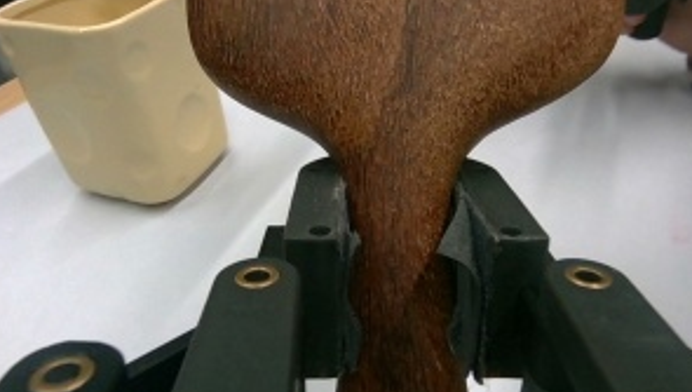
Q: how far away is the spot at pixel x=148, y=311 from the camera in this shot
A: 9.6 inches
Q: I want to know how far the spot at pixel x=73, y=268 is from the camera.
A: 10.6 inches
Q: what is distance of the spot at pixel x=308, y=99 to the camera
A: 3.8 inches
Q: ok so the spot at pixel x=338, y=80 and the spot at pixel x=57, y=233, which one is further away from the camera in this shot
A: The spot at pixel x=57, y=233
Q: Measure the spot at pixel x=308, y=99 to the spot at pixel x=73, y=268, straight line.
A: 9.0 inches
